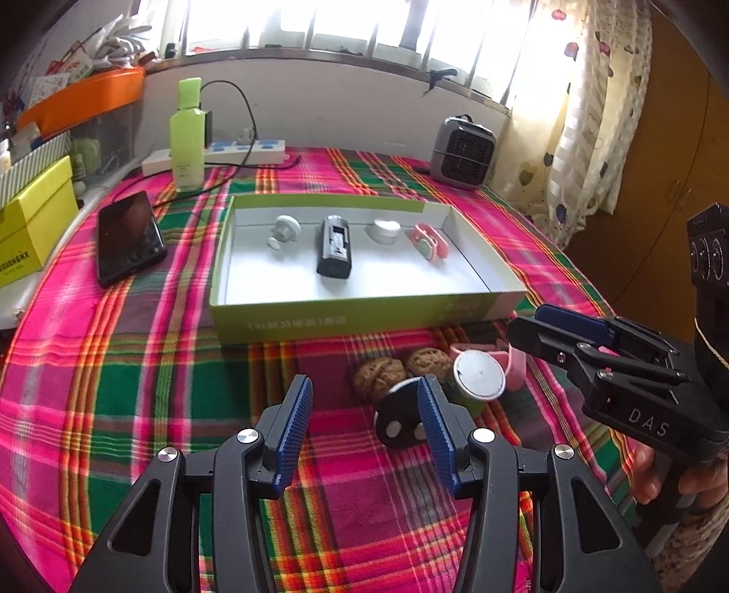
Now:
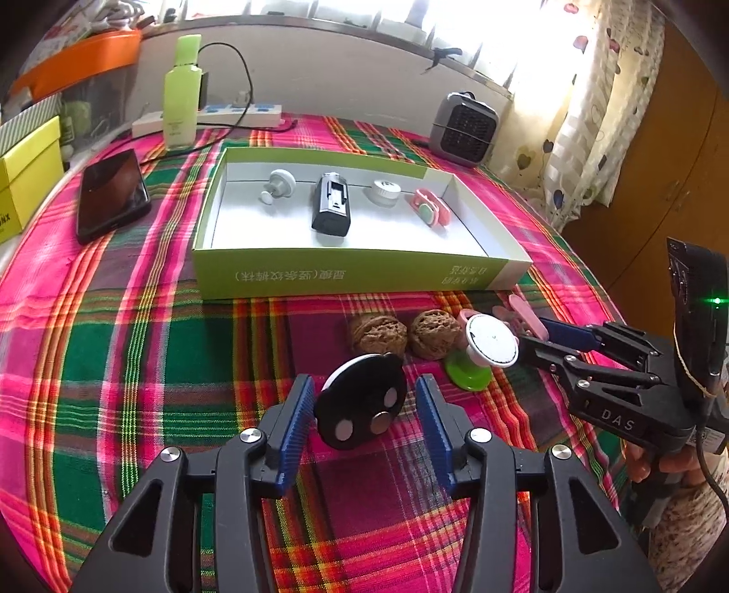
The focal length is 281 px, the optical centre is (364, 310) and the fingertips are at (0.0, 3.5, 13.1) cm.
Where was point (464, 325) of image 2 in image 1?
[453, 363]
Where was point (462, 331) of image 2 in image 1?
[451, 368]
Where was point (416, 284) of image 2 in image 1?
[414, 322]
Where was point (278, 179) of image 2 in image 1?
[283, 225]
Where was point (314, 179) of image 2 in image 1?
[318, 221]
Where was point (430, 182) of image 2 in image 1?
[429, 216]
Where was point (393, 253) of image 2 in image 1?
[389, 299]
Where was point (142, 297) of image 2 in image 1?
[165, 341]
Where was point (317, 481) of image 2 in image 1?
[323, 498]
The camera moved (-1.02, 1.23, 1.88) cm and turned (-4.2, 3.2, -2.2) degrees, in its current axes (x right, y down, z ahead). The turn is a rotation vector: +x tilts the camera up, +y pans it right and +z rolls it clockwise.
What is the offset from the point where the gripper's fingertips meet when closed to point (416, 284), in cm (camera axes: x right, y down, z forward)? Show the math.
In image 1: (414, 322)
Lens distortion: small
Corrected for the turn = (414, 322) rotated by (4.2, -3.2, 2.2) degrees = (398, 303)
Parallax in y = 303 - 284 = 19 px
Pixels from centre = 303 - 310 = -7 px
Depth = (focal length * move down - pixels from centre * move ahead) / parallax = (281 * 1.23 - (-7) * 1.88) / 19 = (345.63 - (-13.16)) / 19 = 358.79 / 19 = 18.9 cm
Right of the camera = (x - centre x) * depth / focal length = (416 - 364) * 18.9 / 281 = 3.5 cm
Down from the camera = (y - centre y) * depth / focal length = (284 - 310) * 18.9 / 281 = -1.7 cm
From the fingertips = (right, down, depth) - fingertips = (3.5, -1.7, 18.9) - (0.0, 3.5, 13.1) = (3.5, -5.2, 5.8) cm
Would the fingertips close on that exact spot? no
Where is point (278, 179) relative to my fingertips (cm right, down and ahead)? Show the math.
In image 1: (283, 225)
Lens distortion: too large to triangulate
Estimated depth ~ 20.3 cm
Right of the camera ~ -7.0 cm
Down from the camera ~ -10.6 cm
From the fingertips = (right, down, depth) - fingertips = (-7.0, -10.6, 20.3) - (0.0, 3.5, 13.1) = (-7.0, -14.1, 7.2) cm
Would the fingertips close on that exact spot? no
